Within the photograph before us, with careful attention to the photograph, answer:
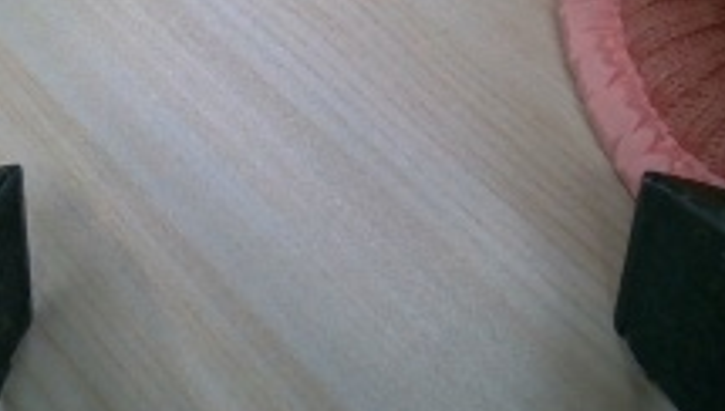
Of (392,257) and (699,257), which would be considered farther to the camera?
(392,257)

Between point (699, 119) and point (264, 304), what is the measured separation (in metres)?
0.068

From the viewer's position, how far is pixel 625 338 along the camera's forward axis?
10.6cm

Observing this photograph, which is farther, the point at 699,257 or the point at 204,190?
the point at 204,190

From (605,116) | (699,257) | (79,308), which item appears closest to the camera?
(699,257)

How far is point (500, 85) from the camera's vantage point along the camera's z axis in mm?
123

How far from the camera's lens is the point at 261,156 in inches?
4.41

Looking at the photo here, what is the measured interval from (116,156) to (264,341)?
0.120 feet

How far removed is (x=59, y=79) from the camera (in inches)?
4.44

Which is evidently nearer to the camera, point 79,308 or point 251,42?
point 79,308

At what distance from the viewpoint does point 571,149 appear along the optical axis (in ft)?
0.393

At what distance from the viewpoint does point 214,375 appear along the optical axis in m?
0.098

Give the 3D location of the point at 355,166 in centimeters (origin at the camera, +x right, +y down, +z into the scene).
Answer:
(-0.1, -0.6, 11.3)

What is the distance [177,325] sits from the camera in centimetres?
10.0

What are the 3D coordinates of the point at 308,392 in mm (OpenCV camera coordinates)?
(-8, 25, 99)

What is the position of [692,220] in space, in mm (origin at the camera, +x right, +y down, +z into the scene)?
(32, 1, 79)

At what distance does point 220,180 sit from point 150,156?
12mm

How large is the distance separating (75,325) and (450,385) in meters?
0.051

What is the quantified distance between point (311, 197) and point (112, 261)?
3.1cm

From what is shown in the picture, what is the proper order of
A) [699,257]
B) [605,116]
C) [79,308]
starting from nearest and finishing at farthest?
1. [699,257]
2. [79,308]
3. [605,116]

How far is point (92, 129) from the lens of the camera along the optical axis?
11.0 centimetres

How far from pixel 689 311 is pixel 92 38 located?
0.094 m

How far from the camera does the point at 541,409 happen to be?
4.04 inches
